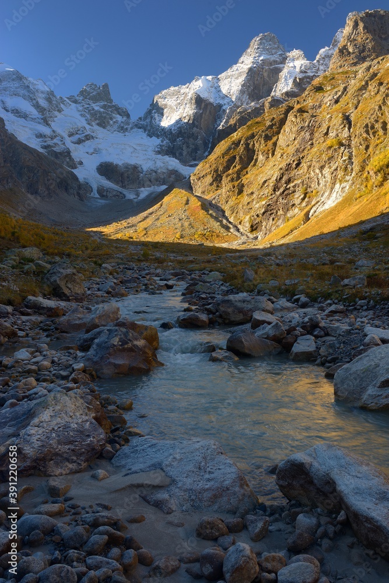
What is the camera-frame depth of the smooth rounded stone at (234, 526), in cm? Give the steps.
Opposite edges: (224, 522), (243, 522)
True size across the view: about 23.6 cm
Size in the image = 243 - 224 = 19 px
Focal length: about 370 px
Depth = focal length * true size / size in the image = 370 * 23.6 / 19 = 459.6 cm
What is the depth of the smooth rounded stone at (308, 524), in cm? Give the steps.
Opposite edges: (296, 519), (318, 527)
True size across the view: about 27.9 cm
Size in the image = sqrt((318 - 296)^2 + (527 - 519)^2) = 23 px
Depth = focal length * true size / size in the image = 370 * 27.9 / 23 = 448.8 cm
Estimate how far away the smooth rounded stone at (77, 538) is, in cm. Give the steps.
Opposite edges: (62, 537), (88, 537)
True size across the view: about 27.0 cm
Size in the image = 88 - 62 = 26 px
Depth = focal length * true size / size in the image = 370 * 27.0 / 26 = 384.2 cm
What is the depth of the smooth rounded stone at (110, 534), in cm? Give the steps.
Opposite edges: (96, 529), (123, 542)
True size across the view: about 32.3 cm
Size in the image = sqrt((123 - 96)^2 + (542 - 529)^2) = 30 px
Depth = focal length * true size / size in the image = 370 * 32.3 / 30 = 398.4 cm
